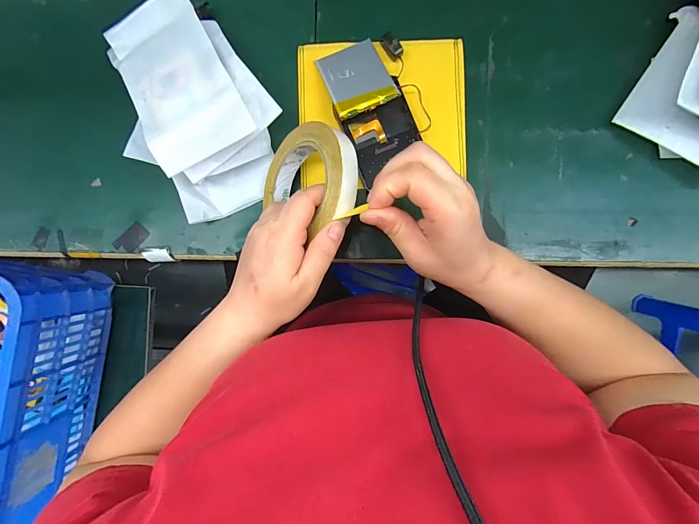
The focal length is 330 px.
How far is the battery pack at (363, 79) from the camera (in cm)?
33.3
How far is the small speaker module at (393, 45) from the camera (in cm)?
34.0
